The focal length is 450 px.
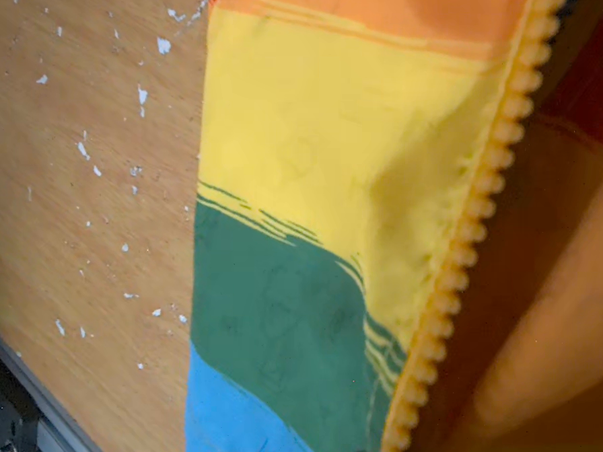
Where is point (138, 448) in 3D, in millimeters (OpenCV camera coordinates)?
(-88, 117, 271)

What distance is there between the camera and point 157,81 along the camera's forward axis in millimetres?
213

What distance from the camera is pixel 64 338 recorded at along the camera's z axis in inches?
12.02

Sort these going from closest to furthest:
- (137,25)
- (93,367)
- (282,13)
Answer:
(282,13) → (137,25) → (93,367)

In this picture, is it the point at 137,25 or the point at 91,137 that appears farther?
the point at 91,137

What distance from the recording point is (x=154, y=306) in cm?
24.0

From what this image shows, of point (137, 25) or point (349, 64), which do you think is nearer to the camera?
point (349, 64)

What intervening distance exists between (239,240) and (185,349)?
0.09 metres

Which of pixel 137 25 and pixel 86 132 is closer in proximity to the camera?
pixel 137 25

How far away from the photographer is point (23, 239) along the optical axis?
1.052 feet

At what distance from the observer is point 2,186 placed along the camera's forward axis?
0.33 metres

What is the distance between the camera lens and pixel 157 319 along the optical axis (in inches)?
9.48

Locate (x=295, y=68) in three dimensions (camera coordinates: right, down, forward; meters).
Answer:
(0.000, -0.042, 0.128)

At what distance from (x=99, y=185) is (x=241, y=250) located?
13.1cm

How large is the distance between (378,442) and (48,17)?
0.891ft

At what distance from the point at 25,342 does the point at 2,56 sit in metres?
0.17

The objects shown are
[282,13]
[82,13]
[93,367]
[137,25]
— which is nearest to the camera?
[282,13]

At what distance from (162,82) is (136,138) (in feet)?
0.11

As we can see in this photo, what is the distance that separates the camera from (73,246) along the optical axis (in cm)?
28.2

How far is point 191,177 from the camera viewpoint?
208 millimetres

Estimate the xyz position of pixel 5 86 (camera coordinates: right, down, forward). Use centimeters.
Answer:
(-17.5, -8.0, 30.5)

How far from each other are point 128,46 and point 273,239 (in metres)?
0.13

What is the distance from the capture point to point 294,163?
13.3 cm
